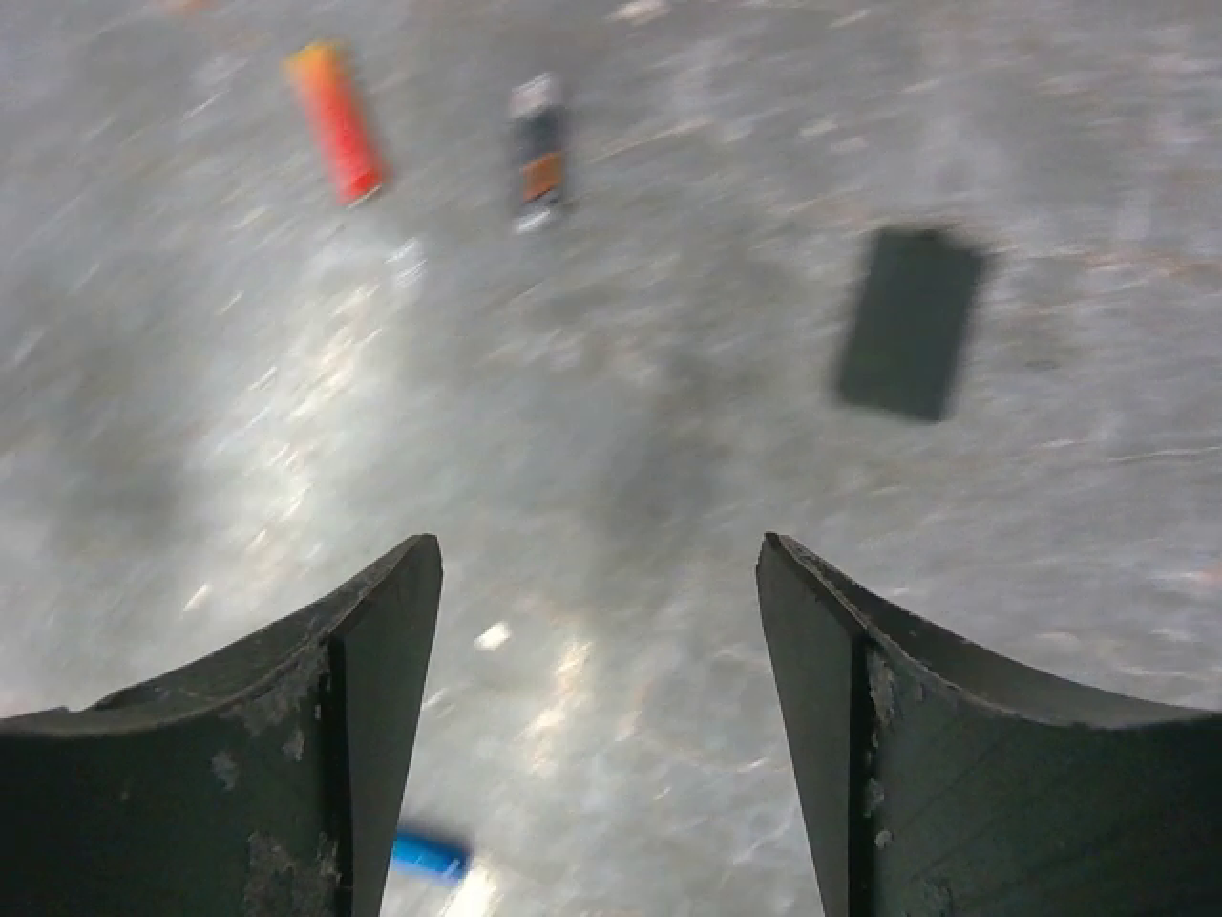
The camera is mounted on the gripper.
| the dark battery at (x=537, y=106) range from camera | 8.8 inches |
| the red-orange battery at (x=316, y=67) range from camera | 8.4 inches |
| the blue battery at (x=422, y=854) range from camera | 10.1 inches |
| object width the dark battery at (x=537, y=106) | 0.6 inches |
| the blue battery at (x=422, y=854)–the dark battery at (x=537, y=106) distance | 9.8 inches |
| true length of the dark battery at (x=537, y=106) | 1.7 inches |
